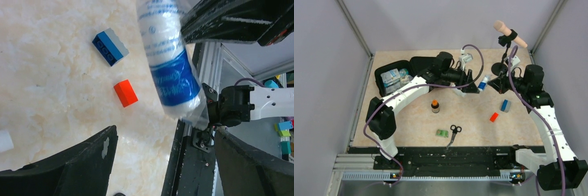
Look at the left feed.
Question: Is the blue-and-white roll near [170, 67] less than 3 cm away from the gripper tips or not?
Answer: No.

